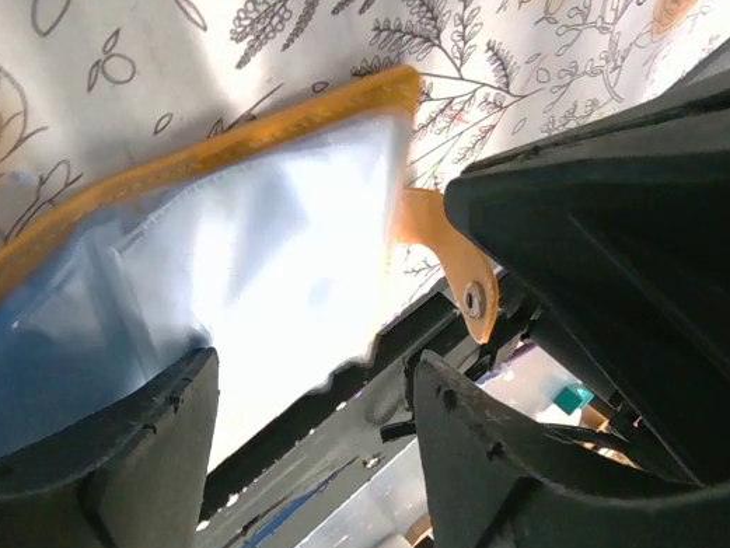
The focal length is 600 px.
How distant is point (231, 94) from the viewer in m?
0.110

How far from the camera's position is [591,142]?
10.6 cm

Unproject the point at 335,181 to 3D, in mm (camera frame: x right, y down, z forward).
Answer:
(-7, -21, 138)

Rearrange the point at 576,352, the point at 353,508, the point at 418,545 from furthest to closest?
1. the point at 418,545
2. the point at 353,508
3. the point at 576,352

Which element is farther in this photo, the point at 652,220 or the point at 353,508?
the point at 353,508

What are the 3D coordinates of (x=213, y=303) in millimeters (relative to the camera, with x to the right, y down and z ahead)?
(-35, 7, 136)

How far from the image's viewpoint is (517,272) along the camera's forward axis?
0.425 feet

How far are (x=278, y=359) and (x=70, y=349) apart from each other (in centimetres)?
7.2

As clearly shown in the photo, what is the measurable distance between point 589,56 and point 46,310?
7.27 inches

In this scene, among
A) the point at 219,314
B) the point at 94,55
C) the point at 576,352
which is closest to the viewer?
the point at 94,55

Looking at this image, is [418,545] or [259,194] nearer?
[259,194]

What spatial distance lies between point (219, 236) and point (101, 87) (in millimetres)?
40

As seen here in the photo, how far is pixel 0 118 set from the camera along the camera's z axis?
0.082 m

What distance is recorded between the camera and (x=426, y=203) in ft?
0.526

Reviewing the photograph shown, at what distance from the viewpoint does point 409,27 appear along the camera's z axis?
13.3 centimetres

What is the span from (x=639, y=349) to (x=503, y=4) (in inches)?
3.58

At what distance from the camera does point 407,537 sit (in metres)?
0.580

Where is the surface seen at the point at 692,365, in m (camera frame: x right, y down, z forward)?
(0.058, 0.016, 0.110)

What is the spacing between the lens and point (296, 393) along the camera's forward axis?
0.206 metres

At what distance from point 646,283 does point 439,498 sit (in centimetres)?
5.5

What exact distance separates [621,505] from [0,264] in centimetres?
9.5

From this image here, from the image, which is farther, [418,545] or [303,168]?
[418,545]

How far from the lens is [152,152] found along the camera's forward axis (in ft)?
0.344
